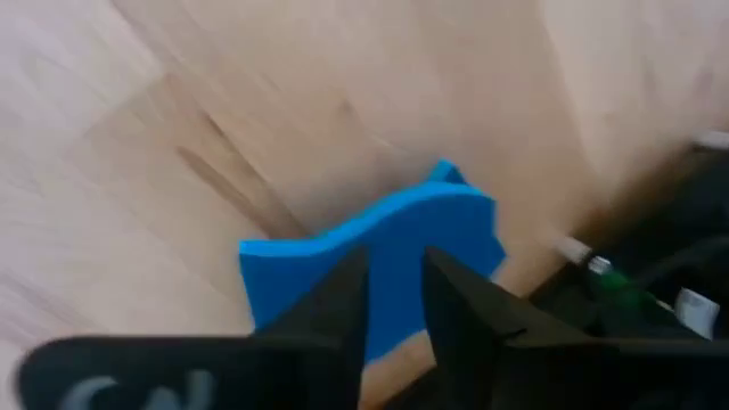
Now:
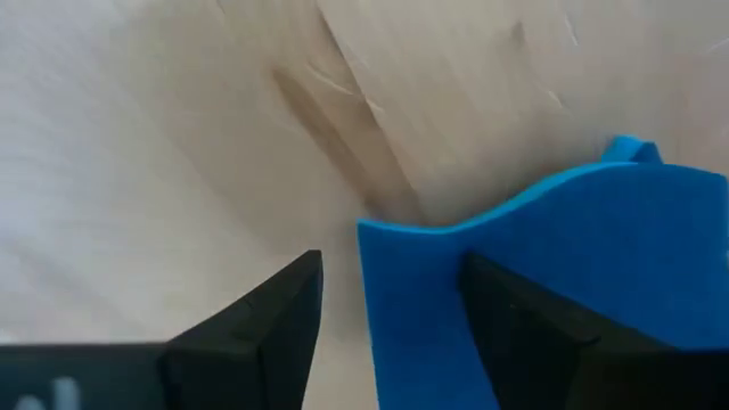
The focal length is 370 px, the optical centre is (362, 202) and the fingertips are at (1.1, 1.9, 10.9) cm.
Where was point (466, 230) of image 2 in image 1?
[322, 245]
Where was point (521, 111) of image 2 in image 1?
[361, 151]
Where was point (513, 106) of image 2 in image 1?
[355, 149]
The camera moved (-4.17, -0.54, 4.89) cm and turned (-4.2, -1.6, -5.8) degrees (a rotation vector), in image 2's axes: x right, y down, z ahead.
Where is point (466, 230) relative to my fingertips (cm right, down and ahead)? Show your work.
Same point in image 1: (322, 245)
Lens distortion: small
Corrected for the turn = (322, 245) rotated by (4.2, 1.6, 5.8) degrees = (330, 214)
Shift in x = 330 − 466 = -136 px
Pixels from centre = 330 − 362 = -32 px
Depth = (focal length × move right − pixels from centre × move ahead) ÷ shift = (370 × (-4.17) − (-32) × 4.89) ÷ (-136) = (-1542.9 − (-156.48)) ÷ (-136) = -1386.42 ÷ (-136) = 10.2 cm
Right of the camera = (x − centre x) × depth ÷ focal length = (466 − 362) × 10.2 ÷ 370 = 2.9 cm
Down from the camera = (y − centre y) × depth ÷ focal length = (230 − 202) × 10.2 ÷ 370 = 0.8 cm
Offset = (right, down, depth) − fingertips = (2.9, 0.8, 10.2) − (1.1, 1.9, 10.9) = (1.8, -1.1, -0.7) cm
Would the fingertips close on that exact spot? maybe
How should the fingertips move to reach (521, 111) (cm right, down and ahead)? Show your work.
Same point in image 1: (361, 151)
Lens distortion: small
Corrected for the turn = (361, 151) rotated by (4.2, 1.6, 5.8) degrees = (378, 124)
Shift in x = 378 − 521 = -143 px
Pixels from centre = 378 − 362 = 16 px
Depth = (focal length × move right − pixels from centre × move ahead) ÷ shift = (370 × (-4.17) − 16 × 4.89) ÷ (-143) = (-1542.9 − 78.24) ÷ (-143) = -1621.14 ÷ (-143) = 11.3 cm
Right of the camera = (x − centre x) × depth ÷ focal length = (521 − 362) × 11.3 ÷ 370 = 4.9 cm
Down from the camera = (y − centre y) × depth ÷ focal length = (111 − 202) × 11.3 ÷ 370 = -2.8 cm
Offset = (right, down, depth) − fingertips = (4.9, -2.8, 11.3) − (1.1, 1.9, 10.9) = (3.8, -4.7, 0.4) cm
Would the fingertips close on that exact spot? no
